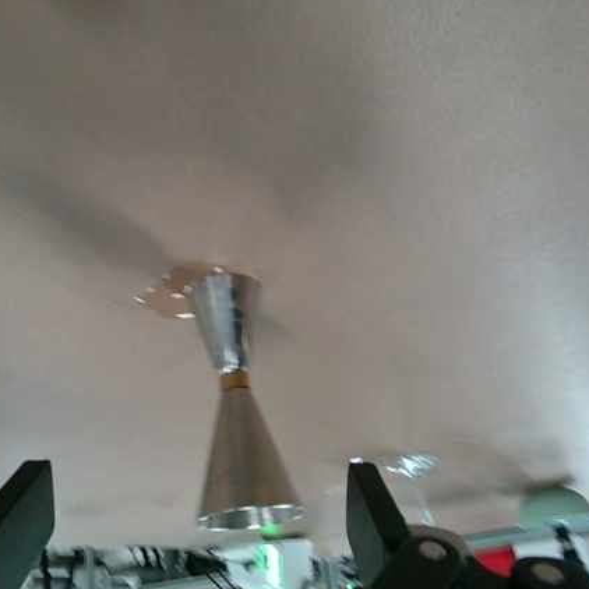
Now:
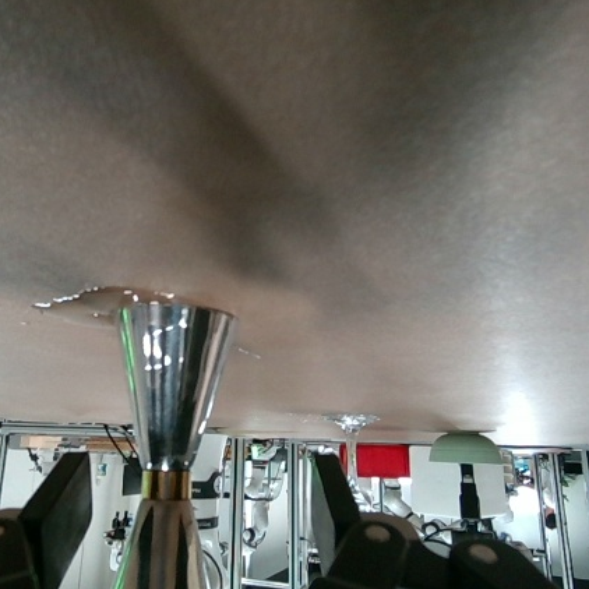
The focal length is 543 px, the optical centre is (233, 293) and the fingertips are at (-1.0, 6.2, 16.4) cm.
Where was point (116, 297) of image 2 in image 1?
[183, 278]
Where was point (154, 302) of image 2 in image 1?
[208, 276]
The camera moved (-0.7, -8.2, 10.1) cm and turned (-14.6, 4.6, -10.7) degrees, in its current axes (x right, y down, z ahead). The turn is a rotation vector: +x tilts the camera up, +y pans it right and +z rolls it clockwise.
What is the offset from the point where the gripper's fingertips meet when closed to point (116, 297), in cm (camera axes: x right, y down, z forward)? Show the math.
Match in image 1: (183, 278)
Lens distortion: small
Without the rotation = (183, 278) rotated by (14.6, -4.6, 10.7) degrees = (153, 121)
Parallax in y = 121 - 297 = -176 px
Pixels from centre = 121 - 293 = -172 px
Depth = (focal length · move down - pixels from centre · move ahead) / parallax = (543 · (-8.2) - (-172) · 10.1) / (-176) = (-4452.6 - (-1737.2)) / (-176) = -2715.4 / (-176) = 15.4 cm
Right of the camera = (x - centre x) · depth / focal length = (116 - 233) · 15.4 / 543 = -3.3 cm
Down from the camera = (y - centre y) · depth / focal length = (297 - 293) · 15.4 / 543 = 0.1 cm
Offset = (right, down, depth) - fingertips = (-3.3, 0.1, 15.4) - (-1.0, 6.2, 16.4) = (-2.3, -6.1, -1.0) cm
Is that point where the fingertips would close? no
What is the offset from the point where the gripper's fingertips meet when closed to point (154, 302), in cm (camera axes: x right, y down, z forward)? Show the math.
Match in image 1: (208, 276)
Lens distortion: small
Without the rotation = (208, 276) rotated by (14.6, -4.6, 10.7) degrees = (179, 125)
Parallax in y = 125 - 302 = -177 px
Pixels from centre = 125 - 293 = -168 px
Depth = (focal length · move down - pixels from centre · move ahead) / parallax = (543 · (-8.2) - (-168) · 10.1) / (-177) = (-4452.6 - (-1696.8)) / (-177) = -2755.8 / (-177) = 15.6 cm
Right of the camera = (x - centre x) · depth / focal length = (154 - 233) · 15.6 / 543 = -2.3 cm
Down from the camera = (y - centre y) · depth / focal length = (302 - 293) · 15.6 / 543 = 0.3 cm
Offset = (right, down, depth) - fingertips = (-2.3, 0.3, 15.6) - (-1.0, 6.2, 16.4) = (-1.3, -5.9, -0.8) cm
Is that point where the fingertips would close? no
